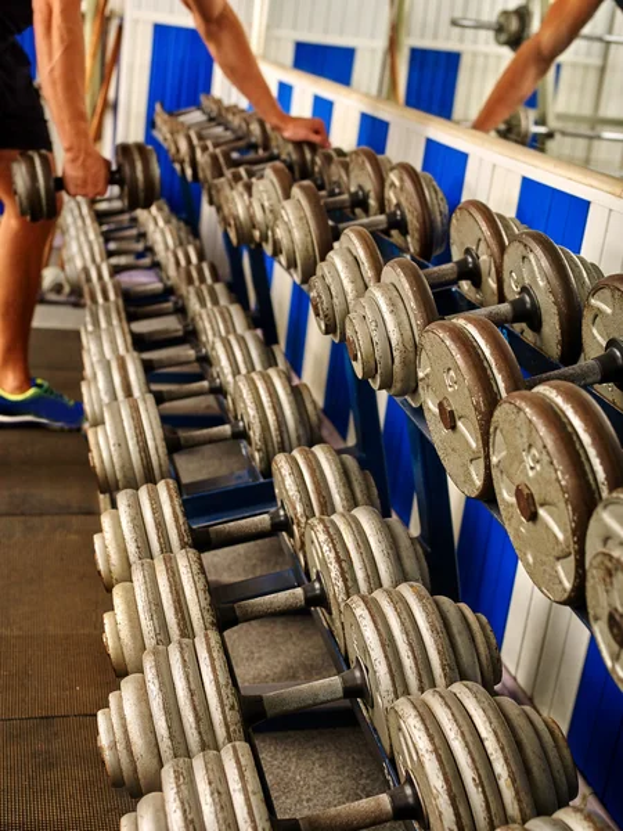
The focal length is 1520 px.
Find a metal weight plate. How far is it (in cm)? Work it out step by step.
Position in the image: (540, 492)
Edges: (518, 392), (568, 603)
Span in the image = sqrt((568 - 518)^2 + (603 - 392)^2) = 217 px
Real span ≈ 19.5 cm
Distance from the camera = focal length * real span / span in the image = 1520 * 19.5 / 217 = 136.6 cm
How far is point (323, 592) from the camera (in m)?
1.792
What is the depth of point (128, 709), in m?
1.632
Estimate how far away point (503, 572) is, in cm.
198.5
